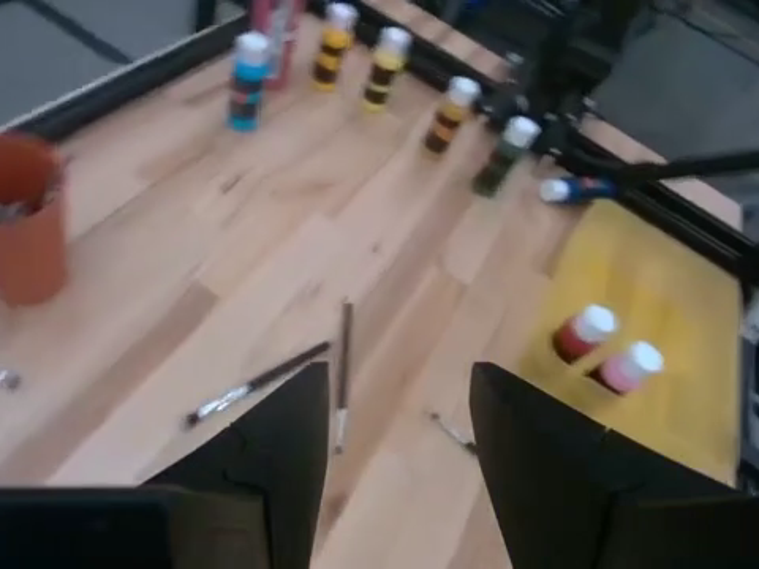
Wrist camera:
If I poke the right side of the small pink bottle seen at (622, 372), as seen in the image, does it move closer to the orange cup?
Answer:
Yes
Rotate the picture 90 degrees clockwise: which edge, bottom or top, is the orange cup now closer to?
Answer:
Top
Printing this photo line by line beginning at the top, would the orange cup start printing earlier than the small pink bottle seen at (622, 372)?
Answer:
Yes
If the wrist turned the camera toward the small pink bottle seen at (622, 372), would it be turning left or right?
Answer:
Right
